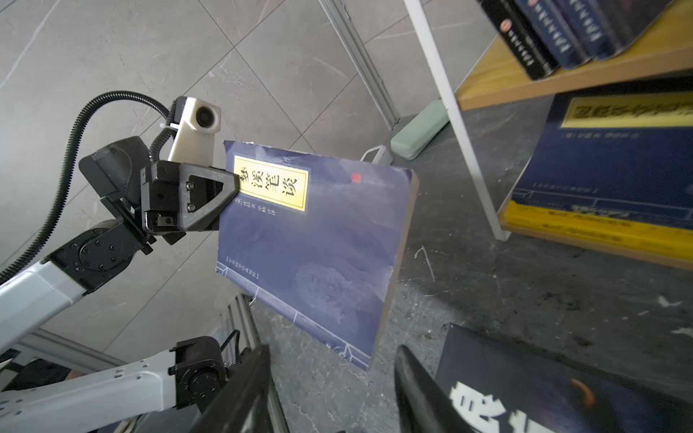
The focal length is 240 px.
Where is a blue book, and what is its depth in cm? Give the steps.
Position in the image: (314, 223)
Edges: (294, 323), (322, 156)
Span in pixels = sqrt((322 - 294)**2 + (323 - 156)**2) = 169 px
Actual span ~ 12.5 cm
Distance = focal length * actual span / span in pixels = 240 * 12.5 / 169 = 17.8 cm
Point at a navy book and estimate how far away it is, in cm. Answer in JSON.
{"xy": [610, 164], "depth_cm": 22.3}
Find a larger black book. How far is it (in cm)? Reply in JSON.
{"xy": [516, 30], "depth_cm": 15.9}
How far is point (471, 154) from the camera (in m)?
0.254
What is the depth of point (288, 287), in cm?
20.1
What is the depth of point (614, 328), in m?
0.222
